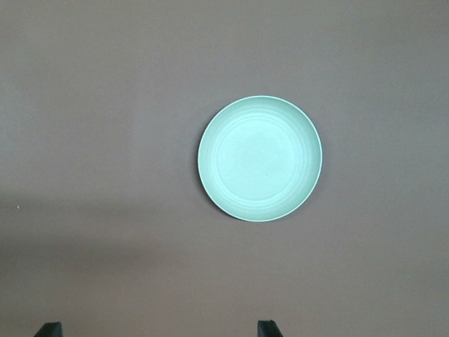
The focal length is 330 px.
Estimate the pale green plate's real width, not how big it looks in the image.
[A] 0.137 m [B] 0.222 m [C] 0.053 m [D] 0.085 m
B
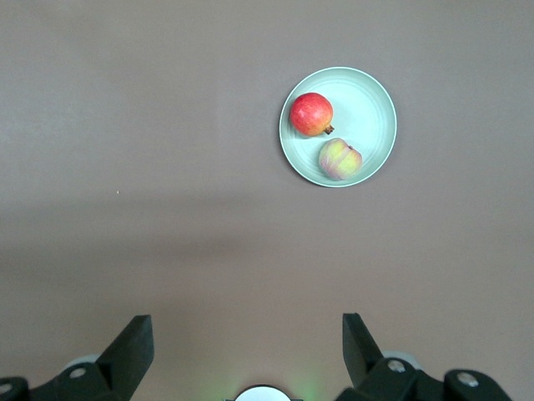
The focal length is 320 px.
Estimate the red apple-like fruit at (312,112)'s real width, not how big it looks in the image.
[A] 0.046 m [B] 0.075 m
B
